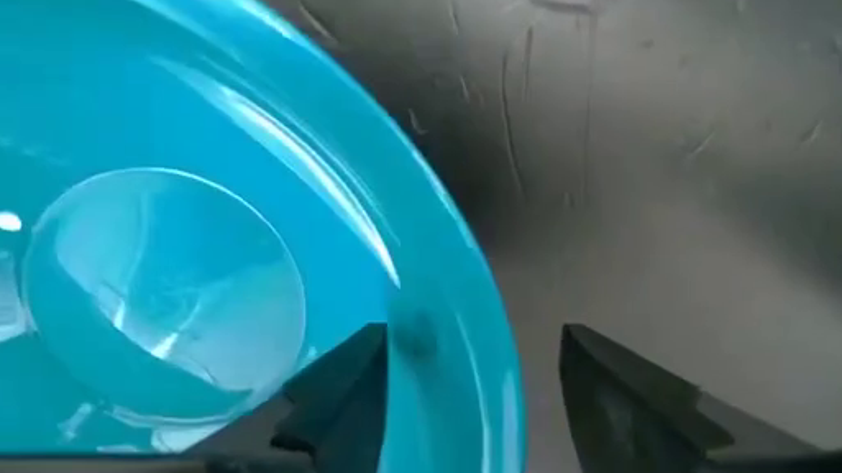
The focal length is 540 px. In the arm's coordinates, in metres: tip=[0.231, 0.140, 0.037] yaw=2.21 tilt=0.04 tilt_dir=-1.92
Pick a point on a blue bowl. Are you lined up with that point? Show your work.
Blue bowl: at (174, 211)
Going straight down, the gripper lands at: (467, 347)
Offset right in the picture ≈ -0.066 m
Offset up in the picture ≈ 0.024 m
Picture right, in the arm's axes = (cos(yaw), sin(yaw)) = (cos(2.21), sin(2.21)) = (-0.597, 0.803)
Picture up, in the arm's axes = (-sin(yaw), cos(yaw)) = (-0.803, -0.597)
Move = offset right × picture right + offset up × picture up = -0.066 × (-0.597, 0.803) + 0.024 × (-0.803, -0.597) = (0.020, -0.067) m
New position = tip + move = (0.231, 0.140) + (0.020, -0.067) = (0.251, 0.073) m
Length of the move = √(0.020² + (-0.067)²) = 0.070 m
Lined up (within 0.02 m)? 0.070 ≥ 0.02, so no
